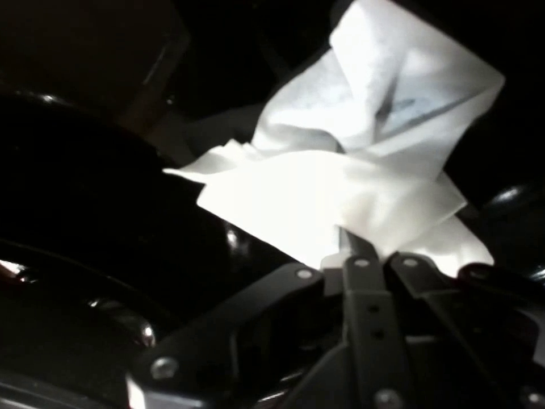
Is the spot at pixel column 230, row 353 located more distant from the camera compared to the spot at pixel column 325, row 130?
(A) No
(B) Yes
A
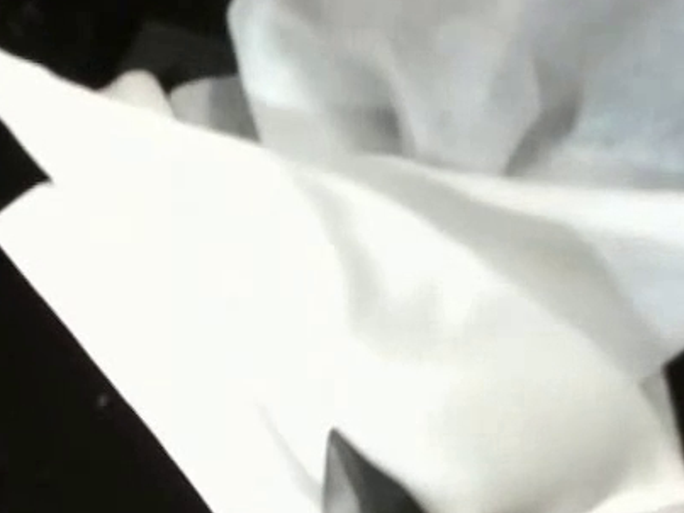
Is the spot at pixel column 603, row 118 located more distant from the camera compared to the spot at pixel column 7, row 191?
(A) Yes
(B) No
B
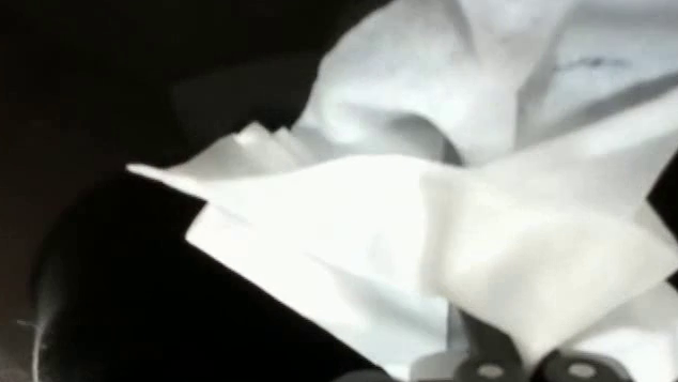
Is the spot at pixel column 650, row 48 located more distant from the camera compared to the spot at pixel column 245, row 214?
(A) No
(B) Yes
A
